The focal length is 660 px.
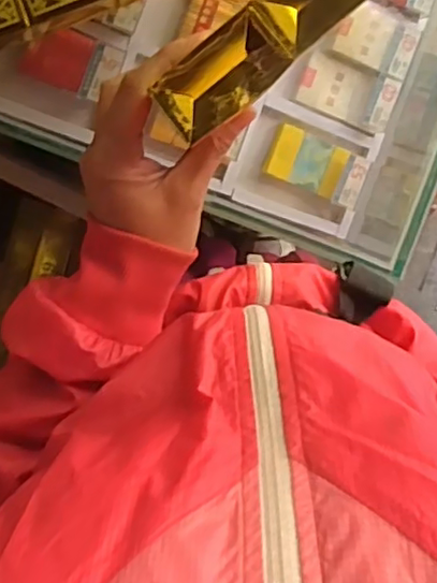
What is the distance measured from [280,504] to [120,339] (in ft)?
0.491

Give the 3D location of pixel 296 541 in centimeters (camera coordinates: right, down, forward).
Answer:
(2.5, 7.8, 23.0)

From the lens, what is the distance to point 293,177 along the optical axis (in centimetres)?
68.5

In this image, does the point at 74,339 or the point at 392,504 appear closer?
the point at 392,504

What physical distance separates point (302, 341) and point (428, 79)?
47.2 centimetres

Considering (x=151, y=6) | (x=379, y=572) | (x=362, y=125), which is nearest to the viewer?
(x=379, y=572)

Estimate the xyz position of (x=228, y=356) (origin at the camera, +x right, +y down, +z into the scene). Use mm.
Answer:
(4, 27, 305)

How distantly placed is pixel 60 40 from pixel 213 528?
0.477 metres

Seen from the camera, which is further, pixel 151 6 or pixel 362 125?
pixel 362 125

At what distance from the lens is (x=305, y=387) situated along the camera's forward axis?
0.286 metres

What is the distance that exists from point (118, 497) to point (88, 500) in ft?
0.036

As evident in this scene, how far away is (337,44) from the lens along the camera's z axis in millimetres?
643

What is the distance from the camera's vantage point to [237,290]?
1.415ft

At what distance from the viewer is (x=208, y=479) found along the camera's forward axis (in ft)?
0.818

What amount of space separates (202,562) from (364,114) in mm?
547

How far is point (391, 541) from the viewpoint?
226mm

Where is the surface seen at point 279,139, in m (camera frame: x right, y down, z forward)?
(0.063, -0.159, 0.669)

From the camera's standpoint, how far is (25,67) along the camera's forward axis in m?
0.579

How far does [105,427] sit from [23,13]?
0.995 feet

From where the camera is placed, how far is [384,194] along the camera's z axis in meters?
0.703

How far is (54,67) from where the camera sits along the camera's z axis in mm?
586

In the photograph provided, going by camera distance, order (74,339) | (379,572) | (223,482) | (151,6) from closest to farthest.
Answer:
(379,572) → (223,482) → (74,339) → (151,6)
